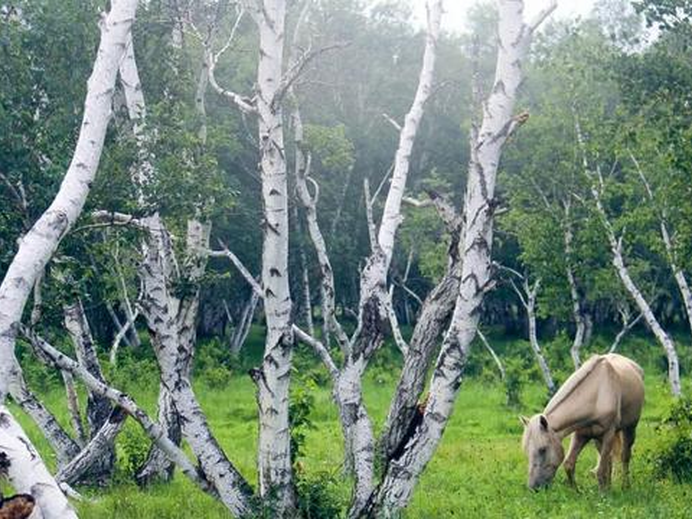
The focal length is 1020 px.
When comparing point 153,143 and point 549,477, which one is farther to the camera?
point 549,477

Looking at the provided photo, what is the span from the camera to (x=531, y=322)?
26.8 metres

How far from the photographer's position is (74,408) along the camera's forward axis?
1463 centimetres

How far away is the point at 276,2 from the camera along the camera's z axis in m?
9.81

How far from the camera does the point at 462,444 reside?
1952 centimetres

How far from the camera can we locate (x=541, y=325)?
170 feet

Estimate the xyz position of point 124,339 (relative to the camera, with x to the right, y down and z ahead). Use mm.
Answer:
(-8512, 3078, 39113)

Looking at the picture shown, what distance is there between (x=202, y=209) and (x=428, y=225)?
2043 cm

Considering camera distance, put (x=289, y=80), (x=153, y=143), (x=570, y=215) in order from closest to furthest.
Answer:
(x=289, y=80), (x=153, y=143), (x=570, y=215)

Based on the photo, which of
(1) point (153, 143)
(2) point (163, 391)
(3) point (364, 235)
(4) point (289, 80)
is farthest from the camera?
(3) point (364, 235)

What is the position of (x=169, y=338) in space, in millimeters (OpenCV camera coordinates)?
(-1851, 824, 10661)

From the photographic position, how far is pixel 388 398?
27330 mm

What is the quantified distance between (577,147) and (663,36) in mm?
10191

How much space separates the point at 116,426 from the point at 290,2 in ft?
37.1

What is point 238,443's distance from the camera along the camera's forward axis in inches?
790

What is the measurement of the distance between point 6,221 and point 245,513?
12.8 ft

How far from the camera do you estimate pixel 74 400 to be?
47.7ft

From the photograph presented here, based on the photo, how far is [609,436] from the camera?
14615mm

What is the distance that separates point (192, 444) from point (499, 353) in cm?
3296

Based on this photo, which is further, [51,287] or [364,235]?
[364,235]

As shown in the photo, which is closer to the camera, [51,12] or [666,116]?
[51,12]

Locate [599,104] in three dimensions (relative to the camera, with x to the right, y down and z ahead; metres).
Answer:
(6.73, -4.12, 27.06)

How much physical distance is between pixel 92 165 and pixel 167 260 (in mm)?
4622
